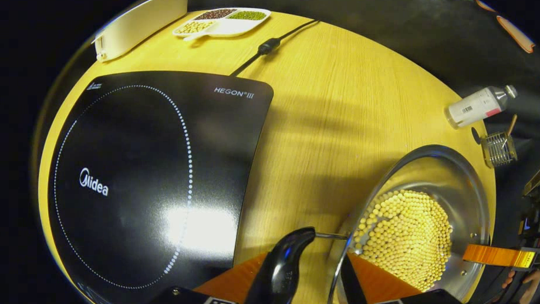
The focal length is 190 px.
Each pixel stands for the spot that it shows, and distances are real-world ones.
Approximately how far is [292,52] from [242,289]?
0.311m

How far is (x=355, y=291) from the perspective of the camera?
0.221 feet

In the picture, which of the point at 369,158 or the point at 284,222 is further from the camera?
the point at 369,158

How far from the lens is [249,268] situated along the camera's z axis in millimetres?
101

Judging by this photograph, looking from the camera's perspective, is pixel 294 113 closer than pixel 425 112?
Yes

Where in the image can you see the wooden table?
[338, 116]

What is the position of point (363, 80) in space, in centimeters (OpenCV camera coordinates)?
(13.4, -13.2, 24.5)

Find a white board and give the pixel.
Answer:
(142, 21)

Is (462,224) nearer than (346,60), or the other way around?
(462,224)

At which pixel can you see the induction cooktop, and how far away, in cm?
(151, 175), 11.9 cm

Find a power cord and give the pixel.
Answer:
[271,46]

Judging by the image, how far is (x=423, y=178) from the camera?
0.535ft

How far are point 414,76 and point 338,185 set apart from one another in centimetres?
33.4

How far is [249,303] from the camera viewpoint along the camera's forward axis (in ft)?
0.210

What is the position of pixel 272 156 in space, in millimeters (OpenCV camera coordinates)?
(3, 5, 188)

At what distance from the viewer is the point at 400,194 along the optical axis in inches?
7.11

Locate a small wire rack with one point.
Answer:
(499, 149)

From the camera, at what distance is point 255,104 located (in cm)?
14.8

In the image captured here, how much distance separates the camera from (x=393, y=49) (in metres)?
0.305

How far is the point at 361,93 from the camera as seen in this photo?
23.3 cm

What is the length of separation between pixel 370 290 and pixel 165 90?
0.732 ft

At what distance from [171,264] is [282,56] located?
0.966ft
